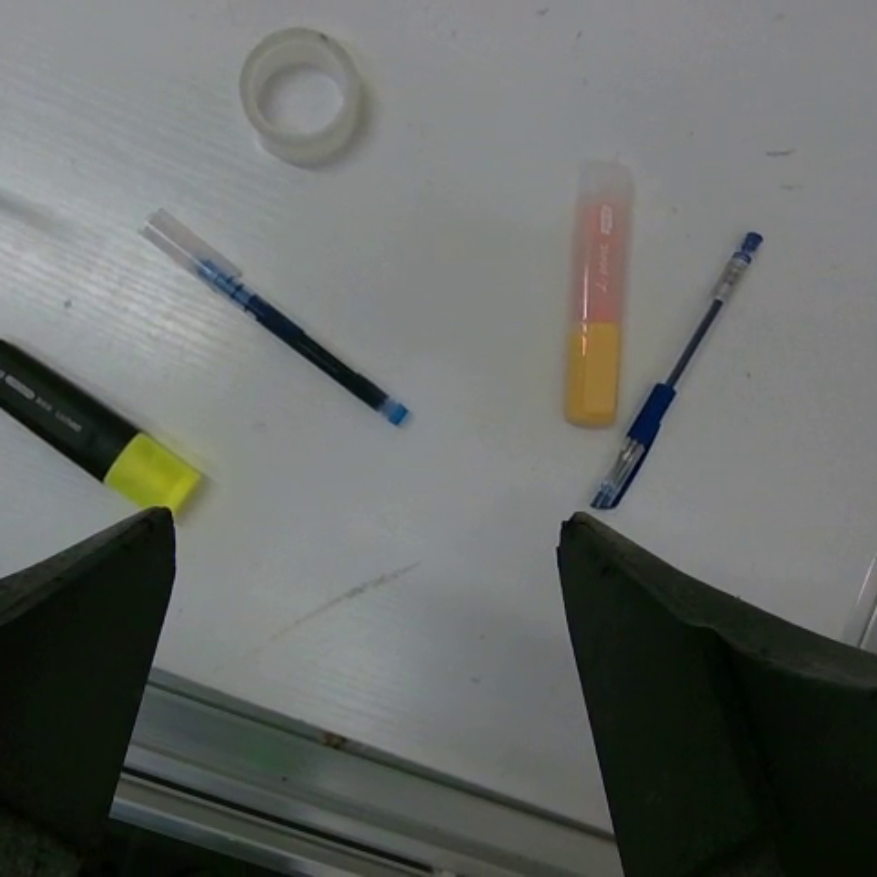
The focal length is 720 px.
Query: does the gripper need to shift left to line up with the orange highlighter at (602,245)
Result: No
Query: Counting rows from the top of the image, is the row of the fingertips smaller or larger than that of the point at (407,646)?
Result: Smaller
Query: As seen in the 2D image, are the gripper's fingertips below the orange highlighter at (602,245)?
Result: Yes
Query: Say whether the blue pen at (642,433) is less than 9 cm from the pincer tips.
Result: No
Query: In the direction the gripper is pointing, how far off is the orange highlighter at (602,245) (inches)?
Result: 7.8 in
